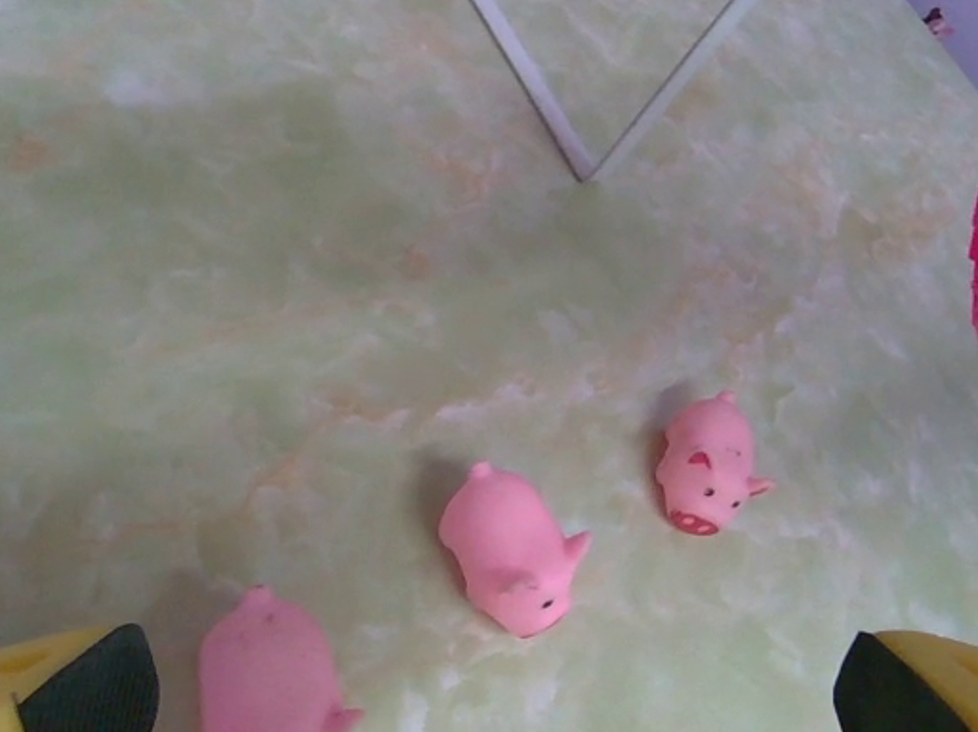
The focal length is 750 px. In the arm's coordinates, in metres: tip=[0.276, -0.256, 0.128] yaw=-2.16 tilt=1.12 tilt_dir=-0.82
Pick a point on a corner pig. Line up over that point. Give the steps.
Corner pig: pixel (704, 471)
Going straight down, the gripper lands at: (324, 709)
Offset right in the picture ≈ 0.116 m
Offset up in the picture ≈ 0.081 m
Picture right, in the arm's axes = (cos(yaw), sin(yaw)) = (cos(-2.16), sin(-2.16)) = (-0.556, -0.831)
Picture up, in the arm's axes = (-sin(yaw), cos(yaw)) = (0.831, -0.556)
Move = offset right · picture right + offset up · picture up = 0.116 · (-0.556, -0.831) + 0.081 · (0.831, -0.556) = (0.003, -0.141) m
New position = tip + move = (0.276, -0.256) + (0.003, -0.141) = (0.279, -0.397) m
Distance to move = √(0.003² + (-0.141)²) = 0.141 m
Already lined up (within 0.02 m)? 0.141 ≥ 0.02, so no
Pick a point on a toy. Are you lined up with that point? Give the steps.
Toy: pixel (517, 557)
Going straight down, the gripper lands at: (324, 709)
Offset right in the picture ≈ 0.047 m
Offset up in the picture ≈ 0.042 m
Picture right, in the arm's axes = (cos(yaw), sin(yaw)) = (cos(-2.16), sin(-2.16)) = (-0.556, -0.831)
Picture up, in the arm's axes = (-sin(yaw), cos(yaw)) = (0.831, -0.556)
Move = offset right · picture right + offset up · picture up = 0.047 · (-0.556, -0.831) + 0.042 · (0.831, -0.556) = (0.009, -0.062) m
New position = tip + move = (0.276, -0.256) + (0.009, -0.062) = (0.285, -0.318) m
Distance to move = √(0.009² + (-0.062)²) = 0.063 m
Lined up (within 0.02 m)? 0.063 ≥ 0.02, so no
